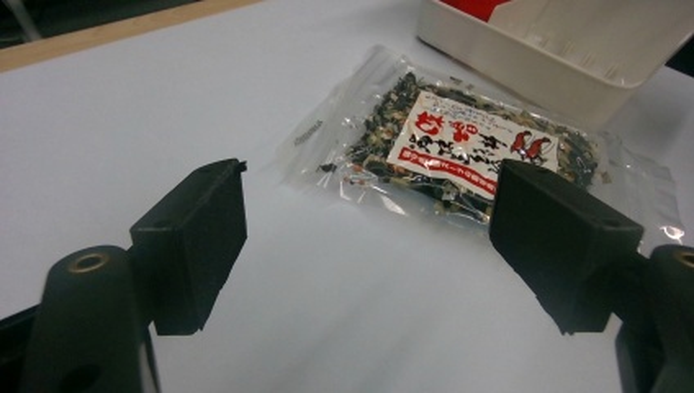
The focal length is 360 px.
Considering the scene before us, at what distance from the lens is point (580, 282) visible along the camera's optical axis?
2.94 inches

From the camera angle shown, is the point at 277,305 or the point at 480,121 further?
the point at 480,121

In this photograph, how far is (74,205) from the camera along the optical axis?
21.8 centimetres

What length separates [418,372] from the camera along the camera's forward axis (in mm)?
179

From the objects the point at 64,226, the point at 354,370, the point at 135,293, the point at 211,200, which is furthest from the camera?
the point at 64,226

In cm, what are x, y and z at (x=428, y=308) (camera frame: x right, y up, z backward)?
(4.6, -6.3, -20.1)

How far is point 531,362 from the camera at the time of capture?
0.189 metres

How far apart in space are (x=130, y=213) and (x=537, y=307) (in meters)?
0.254

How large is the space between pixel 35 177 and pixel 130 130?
65mm

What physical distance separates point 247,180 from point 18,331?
0.186 meters

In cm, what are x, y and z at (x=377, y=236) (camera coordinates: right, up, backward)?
(1.9, -2.5, -22.8)

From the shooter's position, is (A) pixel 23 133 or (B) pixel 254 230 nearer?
(B) pixel 254 230

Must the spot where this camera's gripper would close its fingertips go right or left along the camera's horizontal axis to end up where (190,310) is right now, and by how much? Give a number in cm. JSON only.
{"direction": "left", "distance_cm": 3.8}

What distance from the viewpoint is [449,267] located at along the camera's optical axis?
0.717 ft

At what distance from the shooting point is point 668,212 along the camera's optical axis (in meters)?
0.270

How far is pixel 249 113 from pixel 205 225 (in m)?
0.227

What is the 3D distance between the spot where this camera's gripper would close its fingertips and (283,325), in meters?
0.113

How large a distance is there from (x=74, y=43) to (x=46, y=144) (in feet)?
0.525

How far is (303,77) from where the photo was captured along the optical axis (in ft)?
1.082

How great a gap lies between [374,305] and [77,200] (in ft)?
0.637

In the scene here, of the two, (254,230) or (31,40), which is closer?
(254,230)

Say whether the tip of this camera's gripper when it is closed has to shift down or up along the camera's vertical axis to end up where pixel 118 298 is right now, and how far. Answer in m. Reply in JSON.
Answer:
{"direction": "down", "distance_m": 0.022}

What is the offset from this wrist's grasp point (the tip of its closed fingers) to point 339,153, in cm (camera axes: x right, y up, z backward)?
(-1.0, 2.7, -14.8)

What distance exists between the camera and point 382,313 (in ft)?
0.644

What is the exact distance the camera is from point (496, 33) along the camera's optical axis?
320 millimetres

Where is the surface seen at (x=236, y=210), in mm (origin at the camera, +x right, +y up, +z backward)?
(-30, -4, -97)

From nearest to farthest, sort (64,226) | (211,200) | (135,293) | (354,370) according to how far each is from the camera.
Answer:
1. (135,293)
2. (211,200)
3. (354,370)
4. (64,226)
